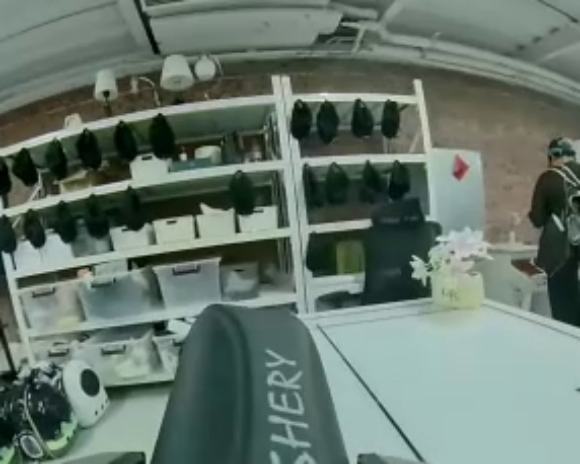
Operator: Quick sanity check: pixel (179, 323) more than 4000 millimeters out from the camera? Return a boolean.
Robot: false
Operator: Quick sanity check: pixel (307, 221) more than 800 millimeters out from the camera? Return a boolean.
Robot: true
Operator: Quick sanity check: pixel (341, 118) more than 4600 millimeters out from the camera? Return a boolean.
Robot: false
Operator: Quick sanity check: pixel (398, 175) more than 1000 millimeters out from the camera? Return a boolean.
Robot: true
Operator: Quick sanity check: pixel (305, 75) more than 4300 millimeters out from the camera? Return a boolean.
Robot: false
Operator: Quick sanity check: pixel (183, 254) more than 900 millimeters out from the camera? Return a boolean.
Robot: true
